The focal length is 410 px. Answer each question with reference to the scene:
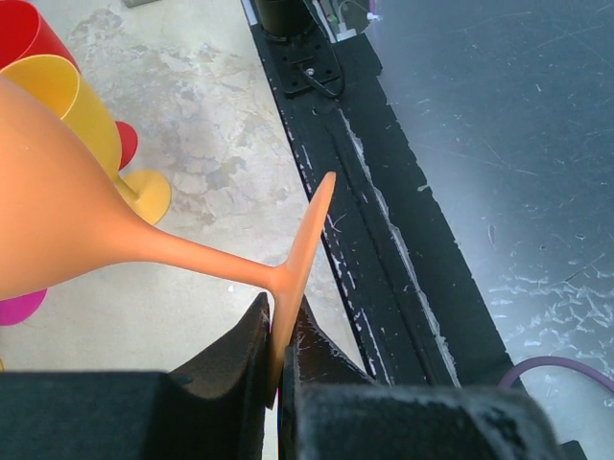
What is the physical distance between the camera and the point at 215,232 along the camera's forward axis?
0.420 metres

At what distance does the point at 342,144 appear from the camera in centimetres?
43.0

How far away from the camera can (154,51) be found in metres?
0.530

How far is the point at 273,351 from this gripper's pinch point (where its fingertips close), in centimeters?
4.0

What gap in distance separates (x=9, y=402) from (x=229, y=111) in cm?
47.2

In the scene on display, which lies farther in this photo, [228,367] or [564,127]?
[564,127]

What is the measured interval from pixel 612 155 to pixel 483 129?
0.117 meters

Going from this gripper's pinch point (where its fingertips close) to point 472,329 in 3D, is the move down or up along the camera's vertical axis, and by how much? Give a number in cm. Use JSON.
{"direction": "down", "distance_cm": 5.6}

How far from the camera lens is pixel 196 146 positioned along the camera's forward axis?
46.4 cm

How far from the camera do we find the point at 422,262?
36.9cm

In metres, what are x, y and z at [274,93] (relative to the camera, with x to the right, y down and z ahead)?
(-0.037, -0.156, 0.472)

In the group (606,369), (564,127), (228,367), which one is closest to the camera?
(228,367)

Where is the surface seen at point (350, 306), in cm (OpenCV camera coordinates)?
(3.9, 6.8, 36.9)

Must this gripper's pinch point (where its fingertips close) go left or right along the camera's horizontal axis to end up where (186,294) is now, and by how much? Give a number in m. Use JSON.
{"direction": "left", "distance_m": 0.109}

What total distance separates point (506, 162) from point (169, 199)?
343 millimetres

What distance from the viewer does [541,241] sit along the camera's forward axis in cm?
36.0

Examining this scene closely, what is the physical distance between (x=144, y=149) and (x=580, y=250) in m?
0.454

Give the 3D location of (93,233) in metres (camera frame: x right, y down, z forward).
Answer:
(-0.062, 0.001, 0.119)

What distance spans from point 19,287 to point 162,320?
0.955 feet

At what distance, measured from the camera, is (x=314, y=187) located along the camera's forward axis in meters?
0.418

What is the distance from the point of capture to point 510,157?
0.394 meters

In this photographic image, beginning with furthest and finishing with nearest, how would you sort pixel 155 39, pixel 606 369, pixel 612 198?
pixel 155 39, pixel 612 198, pixel 606 369

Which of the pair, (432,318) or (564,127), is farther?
(564,127)

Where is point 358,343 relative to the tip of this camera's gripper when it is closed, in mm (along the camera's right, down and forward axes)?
(53, 72, 210)

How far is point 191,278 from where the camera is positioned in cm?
40.4

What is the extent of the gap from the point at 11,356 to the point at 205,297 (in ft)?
0.667

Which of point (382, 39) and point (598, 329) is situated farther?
point (382, 39)
